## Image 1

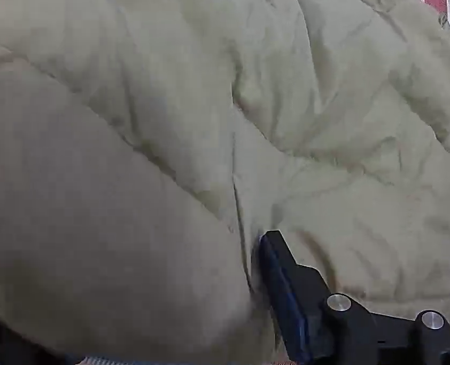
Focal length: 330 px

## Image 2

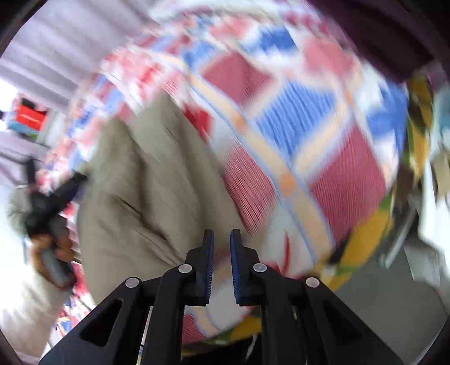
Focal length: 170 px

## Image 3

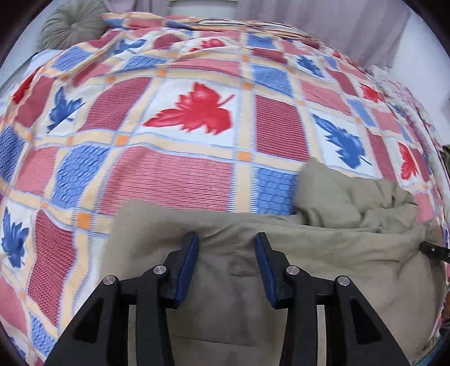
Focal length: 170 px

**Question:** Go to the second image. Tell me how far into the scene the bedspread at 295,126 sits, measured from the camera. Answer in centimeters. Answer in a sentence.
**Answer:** I'd say 16.3 cm.

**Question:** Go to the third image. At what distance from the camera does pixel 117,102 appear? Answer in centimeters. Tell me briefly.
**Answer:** Maybe 22.9 cm.

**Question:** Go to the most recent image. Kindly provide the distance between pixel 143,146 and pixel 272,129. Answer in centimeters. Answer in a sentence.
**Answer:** They're about 20.1 cm apart.

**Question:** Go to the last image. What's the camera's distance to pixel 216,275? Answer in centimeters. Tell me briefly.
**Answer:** 11.2 cm, roughly.

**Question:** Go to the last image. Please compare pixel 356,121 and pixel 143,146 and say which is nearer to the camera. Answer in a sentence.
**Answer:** That's pixel 143,146.

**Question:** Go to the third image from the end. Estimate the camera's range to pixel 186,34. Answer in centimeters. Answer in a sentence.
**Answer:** I'd say 14.1 cm.

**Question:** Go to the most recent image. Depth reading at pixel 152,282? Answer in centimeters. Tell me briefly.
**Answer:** Somewhere near 6.4 cm.

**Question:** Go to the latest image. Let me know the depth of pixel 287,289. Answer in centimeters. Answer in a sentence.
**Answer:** The depth is 6.5 cm.

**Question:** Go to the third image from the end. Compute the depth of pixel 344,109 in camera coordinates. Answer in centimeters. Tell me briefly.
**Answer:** Around 19.1 cm.

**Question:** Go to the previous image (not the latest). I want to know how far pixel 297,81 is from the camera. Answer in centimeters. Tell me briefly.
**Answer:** Looks like 18.4 cm.

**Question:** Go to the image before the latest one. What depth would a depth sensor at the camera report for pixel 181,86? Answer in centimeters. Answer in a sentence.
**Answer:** The depth is 28.8 cm.

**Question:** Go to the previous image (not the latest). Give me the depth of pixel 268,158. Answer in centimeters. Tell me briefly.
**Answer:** 18.3 cm, roughly.

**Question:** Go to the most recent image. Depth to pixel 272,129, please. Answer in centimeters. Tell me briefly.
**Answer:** Maybe 26.8 cm.

